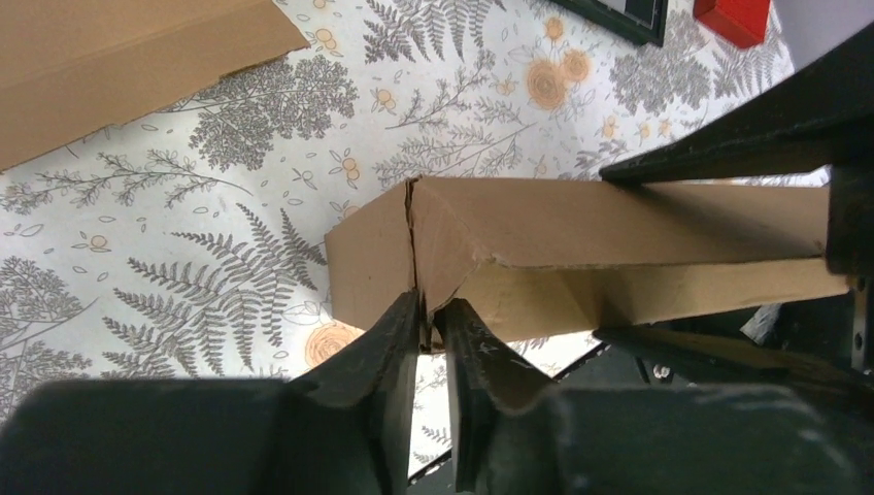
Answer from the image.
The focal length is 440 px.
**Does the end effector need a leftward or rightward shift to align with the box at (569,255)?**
Confirmed: right.

